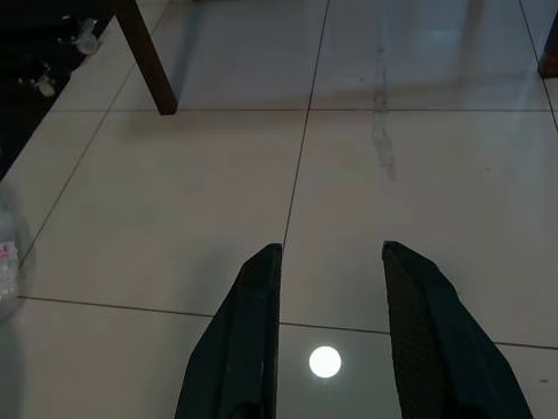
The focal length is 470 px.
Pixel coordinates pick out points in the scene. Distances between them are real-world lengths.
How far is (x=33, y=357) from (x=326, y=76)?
35.51 inches

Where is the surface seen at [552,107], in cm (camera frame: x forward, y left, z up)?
(102.9, -60.8, 22.6)

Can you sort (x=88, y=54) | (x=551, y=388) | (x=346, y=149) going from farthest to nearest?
(x=88, y=54)
(x=346, y=149)
(x=551, y=388)

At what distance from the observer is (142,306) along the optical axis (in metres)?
0.87

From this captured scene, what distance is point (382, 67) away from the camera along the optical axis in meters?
1.20

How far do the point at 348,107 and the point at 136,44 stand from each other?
503 millimetres

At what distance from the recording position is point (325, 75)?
3.970 feet

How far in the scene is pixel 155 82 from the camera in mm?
1109

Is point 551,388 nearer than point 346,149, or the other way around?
point 551,388

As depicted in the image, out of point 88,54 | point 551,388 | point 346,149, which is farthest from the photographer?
point 88,54

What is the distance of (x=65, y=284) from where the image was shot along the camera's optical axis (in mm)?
921

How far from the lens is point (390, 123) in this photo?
1.06 metres

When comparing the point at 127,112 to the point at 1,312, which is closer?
the point at 1,312

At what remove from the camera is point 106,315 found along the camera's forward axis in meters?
0.87

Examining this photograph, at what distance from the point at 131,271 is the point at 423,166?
2.068 feet

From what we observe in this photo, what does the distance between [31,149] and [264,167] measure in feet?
2.04

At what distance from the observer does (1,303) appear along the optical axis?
877mm

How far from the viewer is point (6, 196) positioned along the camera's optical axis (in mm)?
1095

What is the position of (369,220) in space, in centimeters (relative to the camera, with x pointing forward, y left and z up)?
(91.4, -17.7, -2.1)

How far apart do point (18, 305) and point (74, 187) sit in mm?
296

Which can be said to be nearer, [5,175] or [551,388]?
[551,388]

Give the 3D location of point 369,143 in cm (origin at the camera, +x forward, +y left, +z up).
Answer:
(103.7, -20.2, 14.7)

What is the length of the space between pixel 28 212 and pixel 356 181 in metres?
0.73
